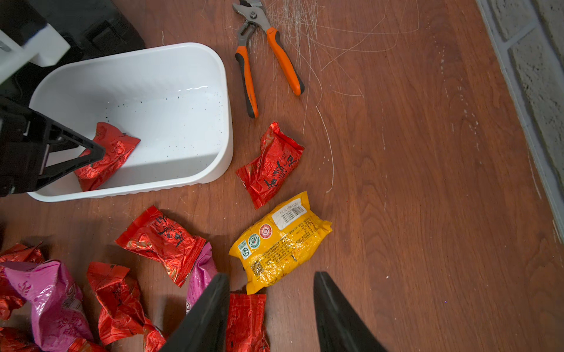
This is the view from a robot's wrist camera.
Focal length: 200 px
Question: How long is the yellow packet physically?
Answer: 10.0 cm.

